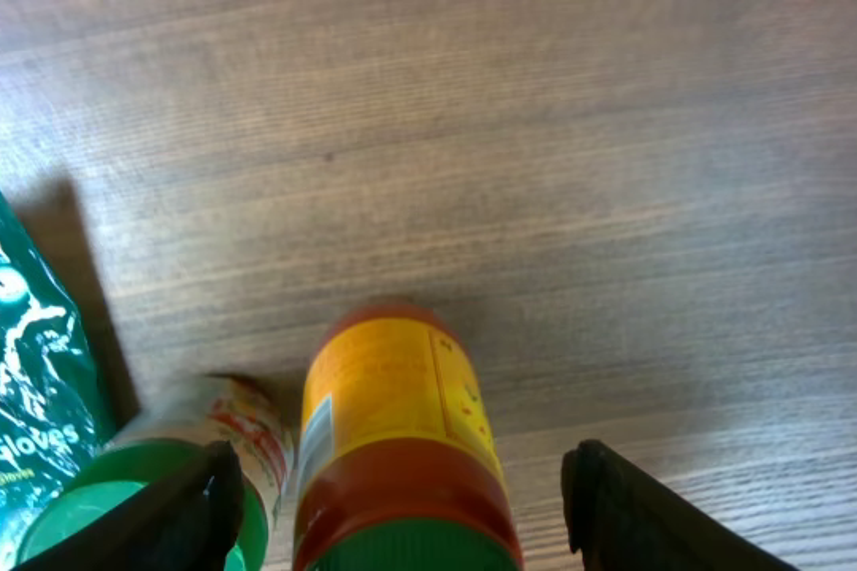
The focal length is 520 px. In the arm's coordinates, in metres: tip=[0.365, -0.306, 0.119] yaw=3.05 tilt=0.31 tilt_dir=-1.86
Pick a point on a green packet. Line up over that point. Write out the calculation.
Green packet: pixel (7, 425)
Going straight down, the gripper lands at: (387, 320)
Gap right in the image ≈ -0.154 m
Gap up in the image ≈ -0.040 m
Image right, in the arm's axes = (cos(yaw), sin(yaw)) = (cos(3.05), sin(3.05)) = (-0.996, 0.091)
Image up, in the arm's axes = (-sin(yaw), cos(yaw)) = (-0.091, -0.996)
Move = gap right * image right + gap up * image up = -0.154 * (-0.996, 0.091) + (-0.040) * (-0.091, -0.996) = (0.157, 0.026) m
Target = tip + move = (0.365, -0.306) + (0.157, 0.026) = (0.522, -0.280) m
Distance to move = sqrt(0.157^2 + 0.026^2) = 0.159 m
Already lined up (within 0.02 m)? 0.159 >= 0.02, so no
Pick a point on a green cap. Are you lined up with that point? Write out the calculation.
Green cap: pixel (134, 465)
Going straight down, the gripper lands at: (387, 320)
Gap right in the image ≈ -0.075 m
Gap up in the image ≈ -0.026 m
Image right, in the arm's axes = (cos(yaw), sin(yaw)) = (cos(3.05), sin(3.05)) = (-0.996, 0.091)
Image up, in the arm's axes = (-sin(yaw), cos(yaw)) = (-0.091, -0.996)
Move = gap right * image right + gap up * image up = -0.075 * (-0.996, 0.091) + (-0.026) * (-0.091, -0.996) = (0.077, 0.019) m
Target = tip + move = (0.365, -0.306) + (0.077, 0.019) = (0.442, -0.287) m
Distance to move = sqrt(0.077^2 + 0.019^2) = 0.079 m
Lined up (within 0.02 m)? 0.079 >= 0.02, so no
